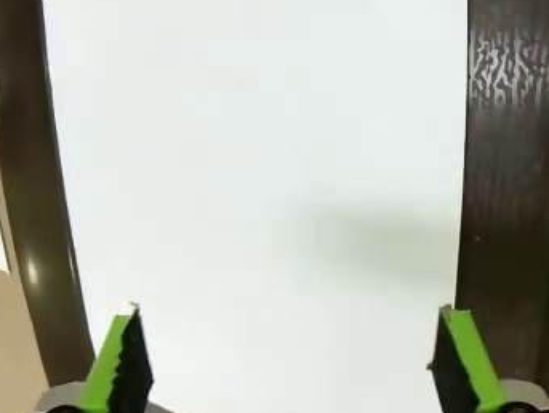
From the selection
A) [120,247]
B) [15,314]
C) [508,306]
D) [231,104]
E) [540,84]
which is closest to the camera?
[540,84]

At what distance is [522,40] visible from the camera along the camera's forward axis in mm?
154

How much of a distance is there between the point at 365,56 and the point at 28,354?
0.35m

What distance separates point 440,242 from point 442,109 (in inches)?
1.76

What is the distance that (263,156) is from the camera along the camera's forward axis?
0.22 m

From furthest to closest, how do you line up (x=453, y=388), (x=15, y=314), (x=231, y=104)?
1. (x=15, y=314)
2. (x=231, y=104)
3. (x=453, y=388)

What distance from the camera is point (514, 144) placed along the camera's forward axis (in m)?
0.17

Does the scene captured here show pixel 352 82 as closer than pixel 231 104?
Yes

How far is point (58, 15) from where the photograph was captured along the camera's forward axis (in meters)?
0.26

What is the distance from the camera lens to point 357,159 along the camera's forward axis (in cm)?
19.5

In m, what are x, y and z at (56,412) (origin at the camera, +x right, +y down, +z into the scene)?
(-0.041, 0.040, 0.100)

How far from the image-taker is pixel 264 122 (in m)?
0.21

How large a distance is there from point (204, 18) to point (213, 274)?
0.359ft

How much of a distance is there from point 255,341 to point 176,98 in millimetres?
110

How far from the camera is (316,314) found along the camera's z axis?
22.7 centimetres

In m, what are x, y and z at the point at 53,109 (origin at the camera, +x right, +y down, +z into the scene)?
(-0.116, -0.049, 0.285)

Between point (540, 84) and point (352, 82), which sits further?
point (352, 82)

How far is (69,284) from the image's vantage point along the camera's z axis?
323 mm

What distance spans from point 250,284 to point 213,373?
0.06m

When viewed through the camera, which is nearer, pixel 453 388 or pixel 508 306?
pixel 453 388

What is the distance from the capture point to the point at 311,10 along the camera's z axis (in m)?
0.19

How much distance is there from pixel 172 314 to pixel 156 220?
0.05 metres

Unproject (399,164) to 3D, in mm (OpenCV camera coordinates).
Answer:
(41, -14, 187)
